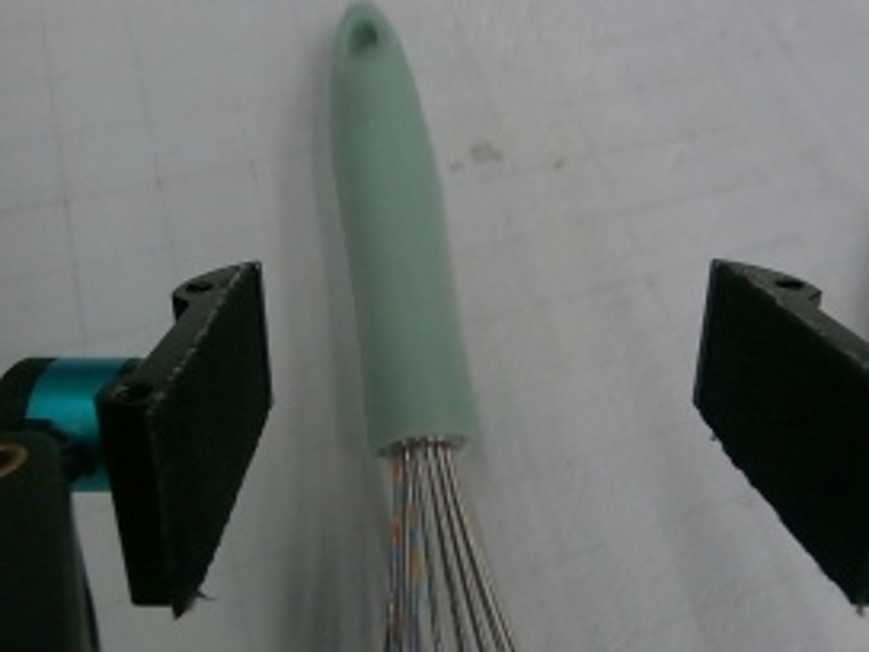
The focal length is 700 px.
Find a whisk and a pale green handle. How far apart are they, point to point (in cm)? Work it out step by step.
Whisk: at (448, 621), depth ≈ 14.3 cm
Pale green handle: at (413, 365), depth ≈ 14.5 cm
Gap in the image plane ≈ 5.3 cm
Depth gap = 14.5 - 14.3 = 0.2 cm
Total distance = √(gap in the image plane² + depth gap²) = √(5.3² + 0.2²) = 5.3 cm
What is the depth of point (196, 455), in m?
0.076
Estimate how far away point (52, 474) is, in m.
0.062
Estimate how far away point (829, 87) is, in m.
0.221
